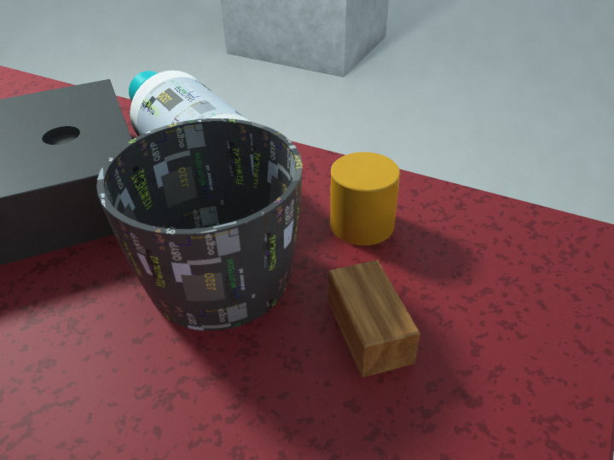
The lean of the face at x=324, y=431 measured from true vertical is 90 degrees.
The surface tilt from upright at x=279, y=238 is 6 degrees.
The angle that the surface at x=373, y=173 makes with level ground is 0 degrees.
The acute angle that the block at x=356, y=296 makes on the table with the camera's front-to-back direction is 16 degrees.
